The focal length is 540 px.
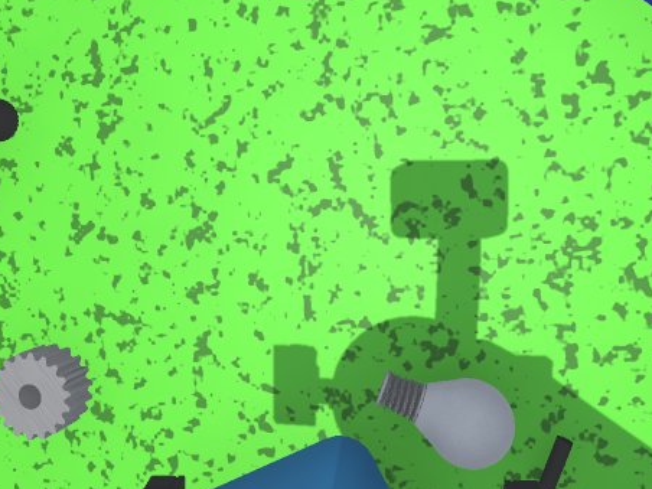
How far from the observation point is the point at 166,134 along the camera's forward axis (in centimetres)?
25.3

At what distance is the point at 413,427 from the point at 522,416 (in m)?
0.05

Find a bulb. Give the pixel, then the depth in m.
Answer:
(455, 417), 0.205 m

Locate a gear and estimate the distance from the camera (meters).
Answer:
(54, 384), 0.253 meters

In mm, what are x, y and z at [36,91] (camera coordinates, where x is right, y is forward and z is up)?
(-139, 264, 74)

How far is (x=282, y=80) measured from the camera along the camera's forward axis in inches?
9.49

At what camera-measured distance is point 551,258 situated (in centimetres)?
22.5

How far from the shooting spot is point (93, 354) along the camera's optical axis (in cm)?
26.8

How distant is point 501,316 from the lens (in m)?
0.23

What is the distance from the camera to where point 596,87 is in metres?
0.22

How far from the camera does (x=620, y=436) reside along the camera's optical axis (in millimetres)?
224

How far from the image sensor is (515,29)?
0.22 m

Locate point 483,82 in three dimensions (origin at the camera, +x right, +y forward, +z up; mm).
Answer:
(66, 225, 68)

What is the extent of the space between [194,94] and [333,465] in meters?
0.17
